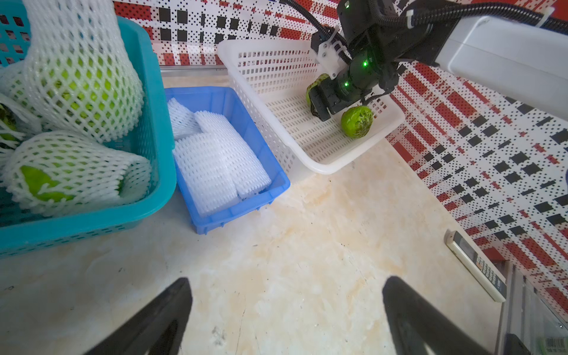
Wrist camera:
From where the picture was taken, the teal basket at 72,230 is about 5.2 inches away.
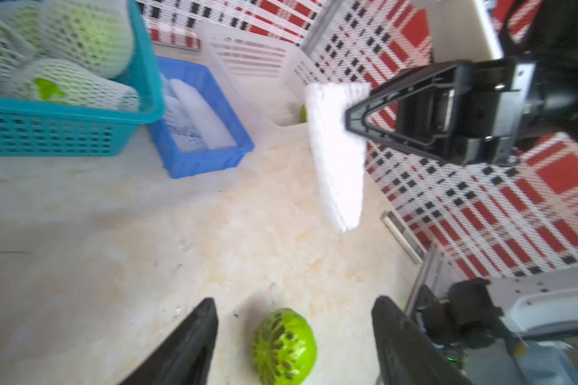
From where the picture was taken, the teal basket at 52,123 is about 8.7 inches away.
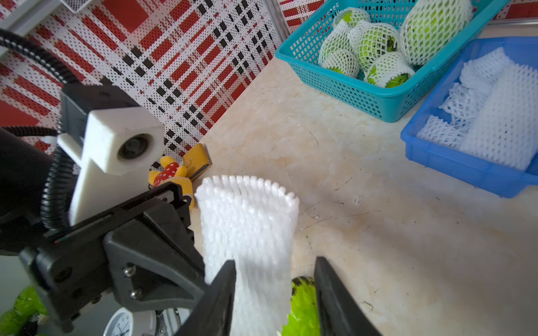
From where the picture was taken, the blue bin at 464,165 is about 8.9 inches away.
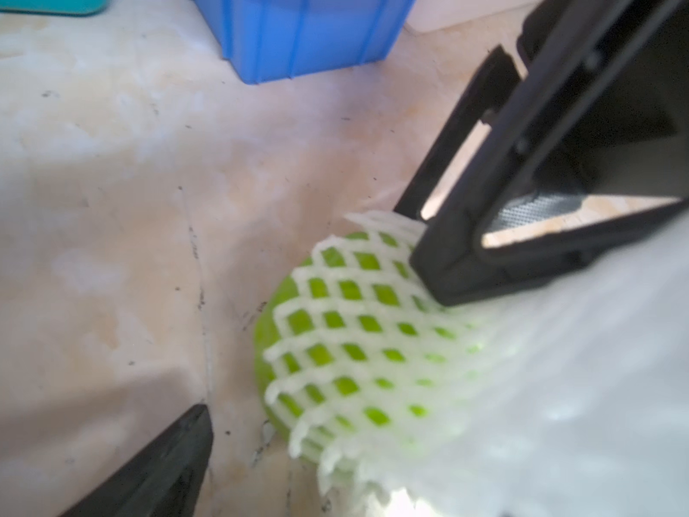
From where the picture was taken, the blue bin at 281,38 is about 6.1 inches away.
